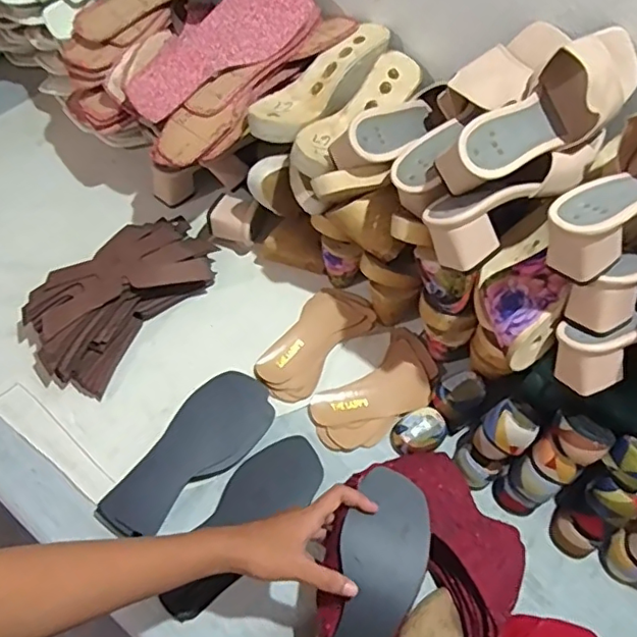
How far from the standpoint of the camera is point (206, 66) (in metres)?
0.719

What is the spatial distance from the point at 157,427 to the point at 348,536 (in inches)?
10.07

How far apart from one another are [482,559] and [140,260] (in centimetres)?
51.9

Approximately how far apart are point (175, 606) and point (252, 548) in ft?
0.471

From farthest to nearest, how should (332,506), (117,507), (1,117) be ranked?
(1,117) > (117,507) > (332,506)

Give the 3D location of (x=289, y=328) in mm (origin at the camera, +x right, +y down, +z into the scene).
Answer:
(-37, 13, 750)

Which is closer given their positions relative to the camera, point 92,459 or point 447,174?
point 447,174

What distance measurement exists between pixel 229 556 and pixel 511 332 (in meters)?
0.329

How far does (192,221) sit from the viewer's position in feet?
2.783

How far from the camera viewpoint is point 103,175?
909mm

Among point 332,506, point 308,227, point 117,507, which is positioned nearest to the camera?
point 332,506

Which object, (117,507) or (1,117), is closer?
(117,507)

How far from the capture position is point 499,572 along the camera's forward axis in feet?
1.925

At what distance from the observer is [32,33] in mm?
849

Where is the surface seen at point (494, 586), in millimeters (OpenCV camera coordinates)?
(173, 263, 578)

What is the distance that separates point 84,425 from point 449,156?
19.75 inches

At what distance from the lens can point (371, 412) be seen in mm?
720

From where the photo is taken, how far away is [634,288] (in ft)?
1.760

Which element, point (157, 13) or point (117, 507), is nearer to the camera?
point (117, 507)

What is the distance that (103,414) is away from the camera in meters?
0.682

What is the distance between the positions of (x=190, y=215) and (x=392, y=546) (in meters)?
0.558

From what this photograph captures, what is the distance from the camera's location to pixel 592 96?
0.524 metres

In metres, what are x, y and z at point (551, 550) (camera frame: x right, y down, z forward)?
(0.264, 0.263, 0.667)
